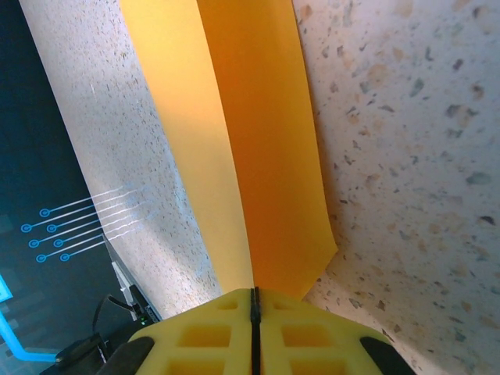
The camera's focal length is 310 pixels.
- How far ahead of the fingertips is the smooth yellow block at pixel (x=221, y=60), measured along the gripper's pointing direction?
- 0.010 meters
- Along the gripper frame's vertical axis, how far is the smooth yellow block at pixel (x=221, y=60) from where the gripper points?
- 0.068 meters up
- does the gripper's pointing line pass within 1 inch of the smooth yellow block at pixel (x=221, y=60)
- no
